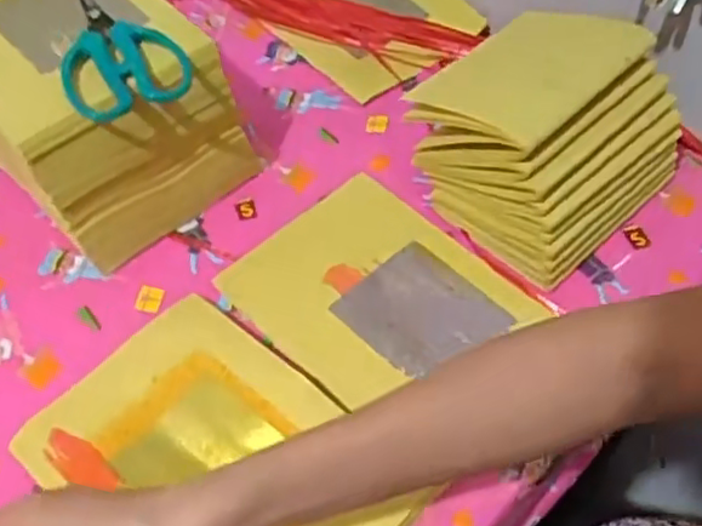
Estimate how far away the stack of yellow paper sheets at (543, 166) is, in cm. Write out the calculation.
Edges: (444, 219), (651, 33)
Real size: about 21.2 cm
Size in pixels = sqrt((651 - 444)^2 + (219 - 33)^2) = 278 px
Focal length: about 760 px
Depth = focal length * real size / size in pixels = 760 * 21.2 / 278 = 58.0 cm
